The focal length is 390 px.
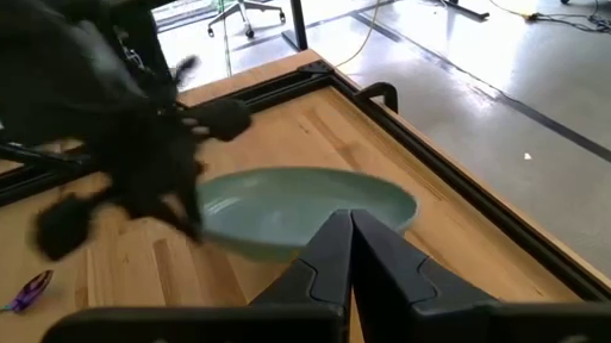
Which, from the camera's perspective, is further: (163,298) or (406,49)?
(406,49)

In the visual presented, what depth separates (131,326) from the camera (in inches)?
1.43

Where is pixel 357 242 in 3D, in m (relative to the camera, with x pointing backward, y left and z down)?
(-0.087, -0.012, 0.016)

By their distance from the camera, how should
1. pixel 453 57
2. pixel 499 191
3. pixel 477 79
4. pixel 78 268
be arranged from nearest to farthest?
pixel 78 268, pixel 499 191, pixel 477 79, pixel 453 57

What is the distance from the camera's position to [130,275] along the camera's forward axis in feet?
1.708

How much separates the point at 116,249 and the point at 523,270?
0.533m

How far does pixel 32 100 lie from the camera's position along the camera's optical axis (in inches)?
8.11

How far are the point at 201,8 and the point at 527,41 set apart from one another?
9.006ft

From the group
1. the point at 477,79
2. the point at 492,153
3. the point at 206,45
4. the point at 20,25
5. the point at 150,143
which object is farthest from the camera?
the point at 206,45

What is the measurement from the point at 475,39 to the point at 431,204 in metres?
2.685

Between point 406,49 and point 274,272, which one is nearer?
point 274,272

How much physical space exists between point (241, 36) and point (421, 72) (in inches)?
63.39

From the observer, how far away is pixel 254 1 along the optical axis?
3.458 metres

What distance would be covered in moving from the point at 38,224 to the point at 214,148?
41.8 centimetres

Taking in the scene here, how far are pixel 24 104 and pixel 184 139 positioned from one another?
0.335 ft

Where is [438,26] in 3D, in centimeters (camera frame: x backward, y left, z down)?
(-301.3, -106.5, -115.4)

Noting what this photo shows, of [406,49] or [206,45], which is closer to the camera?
[406,49]

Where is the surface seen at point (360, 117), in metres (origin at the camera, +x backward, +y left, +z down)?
(-0.714, -0.102, -0.101)

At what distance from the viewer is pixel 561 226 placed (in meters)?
1.502

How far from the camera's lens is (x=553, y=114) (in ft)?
6.619

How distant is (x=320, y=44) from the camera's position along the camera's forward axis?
3072mm

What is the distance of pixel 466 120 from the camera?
2.089 metres

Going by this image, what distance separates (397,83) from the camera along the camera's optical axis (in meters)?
2.483
